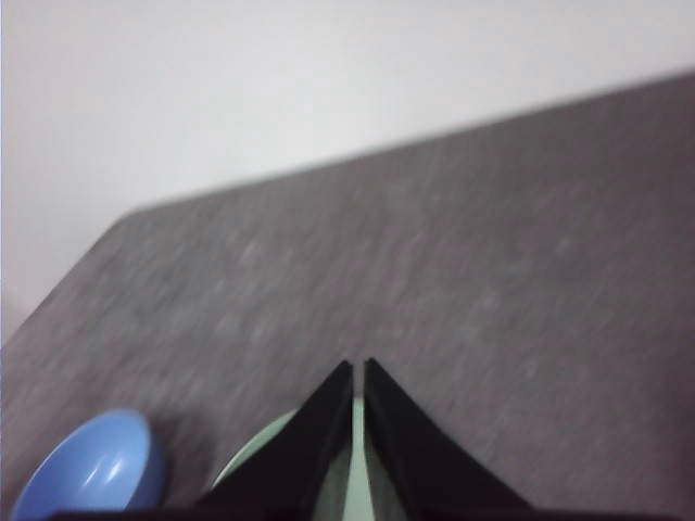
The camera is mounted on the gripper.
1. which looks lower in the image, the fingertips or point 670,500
point 670,500
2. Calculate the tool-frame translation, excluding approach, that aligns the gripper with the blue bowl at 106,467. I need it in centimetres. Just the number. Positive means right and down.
-23.6, 28.0
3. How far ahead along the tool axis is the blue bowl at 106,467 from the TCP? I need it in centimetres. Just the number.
25.8
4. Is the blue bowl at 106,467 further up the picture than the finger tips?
no
